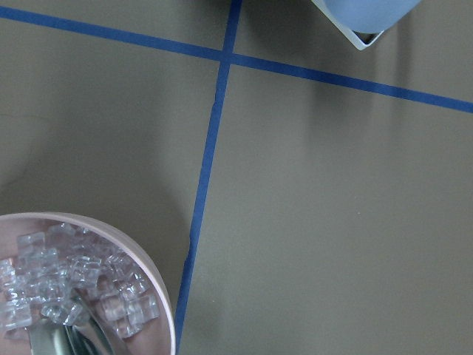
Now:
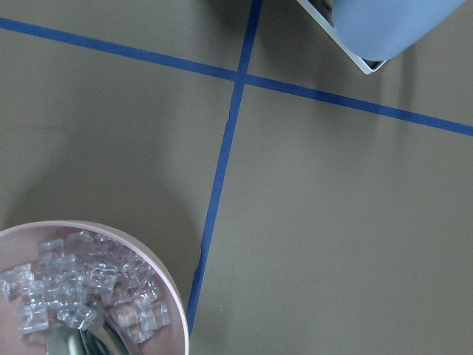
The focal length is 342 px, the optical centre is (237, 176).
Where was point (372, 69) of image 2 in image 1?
[366, 44]
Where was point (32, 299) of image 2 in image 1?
[15, 295]
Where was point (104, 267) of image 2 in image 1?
[88, 260]
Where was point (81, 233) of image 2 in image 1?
[63, 225]
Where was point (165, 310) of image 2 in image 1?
[153, 303]
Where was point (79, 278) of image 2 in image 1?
[62, 272]
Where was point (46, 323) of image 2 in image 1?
[29, 319]
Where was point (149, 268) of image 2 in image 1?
[135, 259]
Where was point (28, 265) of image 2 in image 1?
[9, 259]
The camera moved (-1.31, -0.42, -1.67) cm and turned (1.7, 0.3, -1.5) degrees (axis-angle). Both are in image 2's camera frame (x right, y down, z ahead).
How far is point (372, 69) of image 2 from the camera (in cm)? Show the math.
Match in image 1: (366, 44)
Lens distortion: small
With the camera's turn undone = (366, 44) rotated by (-1.7, -0.3, 1.5) degrees = (366, 59)
Disparity in y = 59 − 69 = -10 px
Pixels from centre = 59 − 176 = -117 px
Depth = (focal length × move down − pixels from centre × move ahead) ÷ disparity = (342 × (-0.42) − (-117) × (-1.67)) ÷ (-10) = (-143.64 − 195.39) ÷ (-10) = -339.03 ÷ (-10) = 33.9 cm
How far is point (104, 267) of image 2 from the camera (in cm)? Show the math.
Match in image 1: (88, 260)
Lens distortion: small
With the camera's turn undone = (88, 260) rotated by (-1.7, -0.3, 1.5) degrees = (82, 267)
Disparity in x = 82 − 104 = -22 px
Pixels from centre = 82 − 237 = -155 px
Depth = (focal length × move right − pixels from centre × move ahead) ÷ disparity = (342 × (-1.31) − (-155) × (-1.67)) ÷ (-22) = (-448.02 − 258.85) ÷ (-22) = -706.87 ÷ (-22) = 32.1 cm
